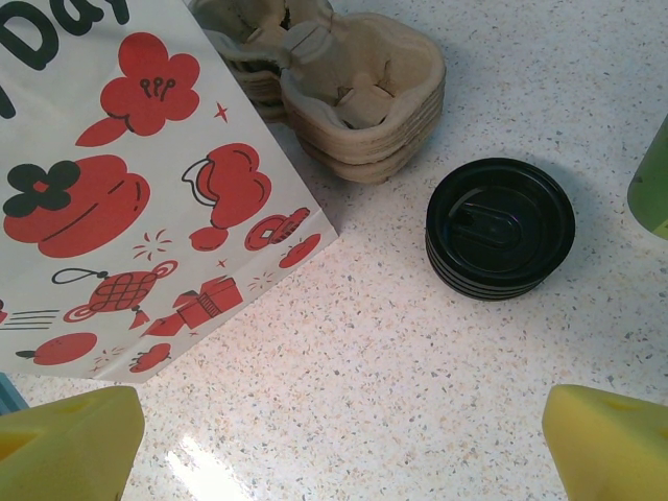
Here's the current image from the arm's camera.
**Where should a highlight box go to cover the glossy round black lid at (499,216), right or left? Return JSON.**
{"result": "right"}

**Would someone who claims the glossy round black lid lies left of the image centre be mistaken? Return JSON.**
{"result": "yes"}

